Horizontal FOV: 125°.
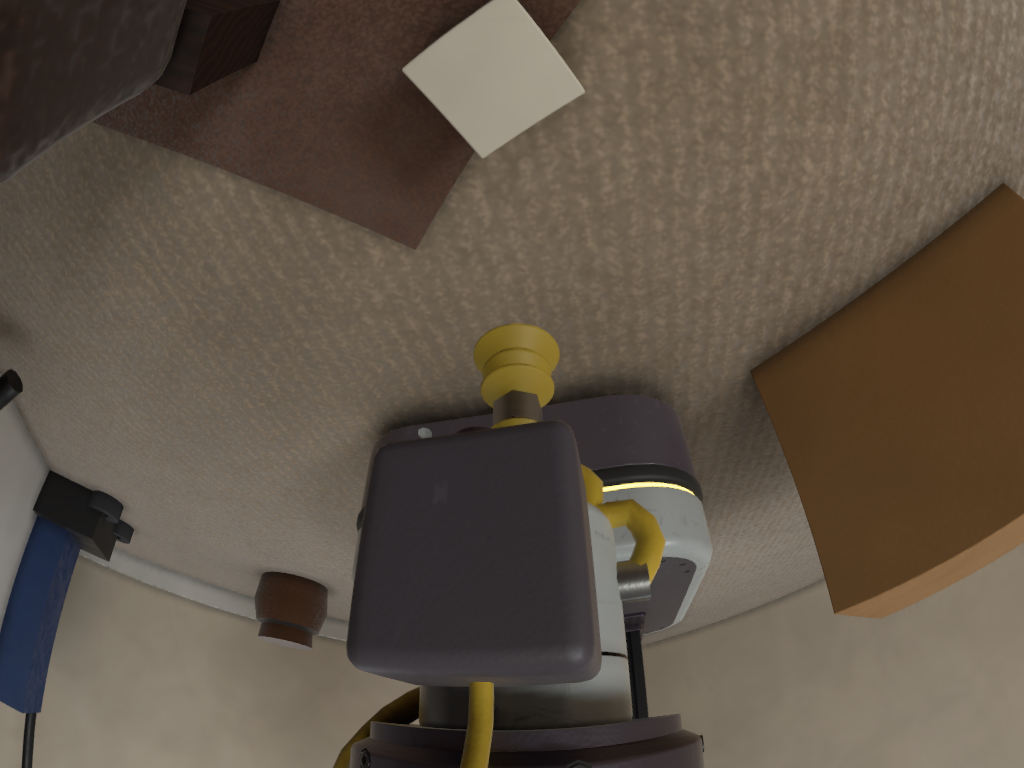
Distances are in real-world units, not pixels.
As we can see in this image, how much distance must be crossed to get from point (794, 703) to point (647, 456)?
6.480 ft

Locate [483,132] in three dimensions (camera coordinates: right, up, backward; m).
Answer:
(-0.020, 0.177, -0.296)

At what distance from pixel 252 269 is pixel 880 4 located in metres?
0.728

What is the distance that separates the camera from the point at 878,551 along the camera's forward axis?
1.218 ft

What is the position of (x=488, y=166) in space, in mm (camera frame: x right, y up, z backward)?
(-22, 202, -403)

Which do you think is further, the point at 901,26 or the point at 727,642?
the point at 727,642

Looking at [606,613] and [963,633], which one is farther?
[963,633]

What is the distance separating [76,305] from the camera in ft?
1.587

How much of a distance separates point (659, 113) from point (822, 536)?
0.480 meters

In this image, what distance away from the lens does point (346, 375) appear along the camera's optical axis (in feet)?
2.016

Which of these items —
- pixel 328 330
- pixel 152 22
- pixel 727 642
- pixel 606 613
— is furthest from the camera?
pixel 727 642

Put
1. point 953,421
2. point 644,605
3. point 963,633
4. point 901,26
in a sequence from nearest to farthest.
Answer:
point 901,26 < point 953,421 < point 644,605 < point 963,633

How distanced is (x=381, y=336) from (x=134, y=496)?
101.7 centimetres

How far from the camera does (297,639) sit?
3.987 feet

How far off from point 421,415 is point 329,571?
88.0cm

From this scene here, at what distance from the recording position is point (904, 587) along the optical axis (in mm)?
353

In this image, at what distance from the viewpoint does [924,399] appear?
0.389 meters

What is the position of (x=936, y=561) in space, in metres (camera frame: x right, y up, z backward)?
(0.432, -0.180, -0.312)

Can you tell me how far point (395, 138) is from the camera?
370 millimetres

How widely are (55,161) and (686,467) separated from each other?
88.0 cm

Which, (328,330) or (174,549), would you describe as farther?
(174,549)

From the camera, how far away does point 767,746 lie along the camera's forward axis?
4.799 ft

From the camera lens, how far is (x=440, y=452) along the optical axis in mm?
67
